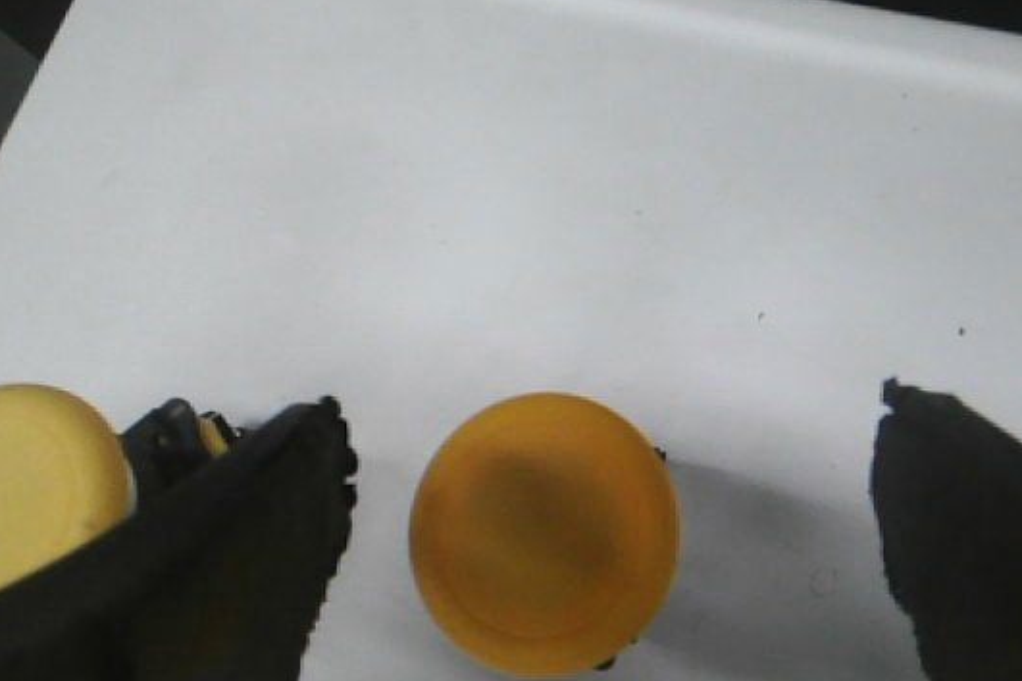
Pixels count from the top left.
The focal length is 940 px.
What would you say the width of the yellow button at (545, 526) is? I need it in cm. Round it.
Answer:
Around 4 cm
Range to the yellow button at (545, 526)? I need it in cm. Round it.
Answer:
Around 13 cm
